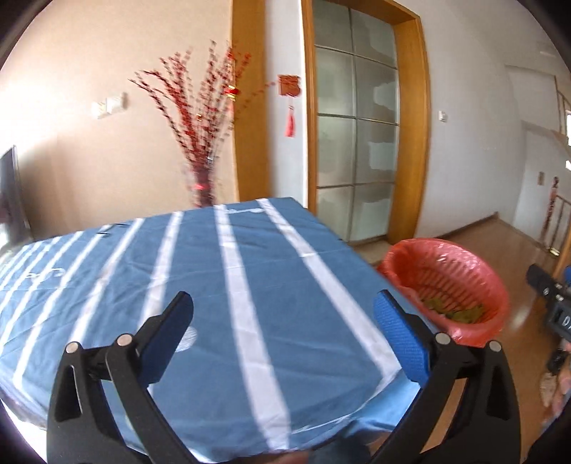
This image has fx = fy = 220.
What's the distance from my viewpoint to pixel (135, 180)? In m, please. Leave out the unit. 0.832
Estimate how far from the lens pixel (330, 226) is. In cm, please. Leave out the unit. 167.1
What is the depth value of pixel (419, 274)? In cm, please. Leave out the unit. 45.7
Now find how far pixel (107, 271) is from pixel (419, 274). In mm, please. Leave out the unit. 690
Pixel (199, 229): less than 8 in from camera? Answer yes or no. no
